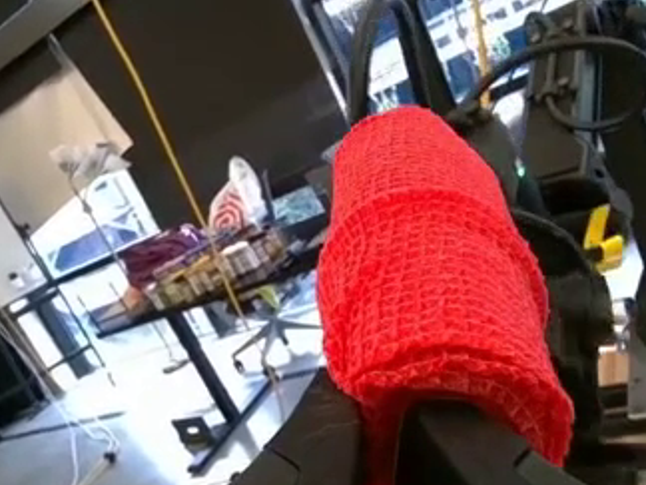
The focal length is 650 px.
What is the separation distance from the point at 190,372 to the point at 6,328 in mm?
1421

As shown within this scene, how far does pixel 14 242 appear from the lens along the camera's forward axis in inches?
173.48

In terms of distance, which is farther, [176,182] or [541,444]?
[176,182]

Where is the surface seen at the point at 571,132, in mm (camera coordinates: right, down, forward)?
(165, -72, 437)

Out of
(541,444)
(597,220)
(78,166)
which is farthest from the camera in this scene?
(78,166)

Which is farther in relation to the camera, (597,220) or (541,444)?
(597,220)

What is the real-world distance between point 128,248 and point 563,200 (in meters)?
2.574

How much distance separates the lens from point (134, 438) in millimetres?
3730

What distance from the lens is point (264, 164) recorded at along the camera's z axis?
3.631 metres

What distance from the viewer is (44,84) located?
389.6 cm

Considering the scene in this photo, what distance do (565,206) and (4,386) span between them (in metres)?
5.004

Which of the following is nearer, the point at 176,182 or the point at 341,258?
the point at 341,258

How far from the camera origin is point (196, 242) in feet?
9.162

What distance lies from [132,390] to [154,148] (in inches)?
69.08

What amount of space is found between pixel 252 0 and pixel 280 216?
3.776 feet

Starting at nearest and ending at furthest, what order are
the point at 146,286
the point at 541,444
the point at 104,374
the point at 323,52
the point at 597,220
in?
1. the point at 541,444
2. the point at 597,220
3. the point at 146,286
4. the point at 323,52
5. the point at 104,374

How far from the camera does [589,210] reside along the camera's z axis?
1.295 ft

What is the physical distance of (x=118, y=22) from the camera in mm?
3626

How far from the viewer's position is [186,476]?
300.5 cm

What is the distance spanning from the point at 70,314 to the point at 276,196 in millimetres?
1913

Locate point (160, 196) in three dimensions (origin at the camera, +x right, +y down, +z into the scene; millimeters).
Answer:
(-981, -272, 3888)

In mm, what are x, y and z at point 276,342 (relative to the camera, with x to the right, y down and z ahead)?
(-271, 575, 3666)

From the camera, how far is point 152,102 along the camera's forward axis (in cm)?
369.4
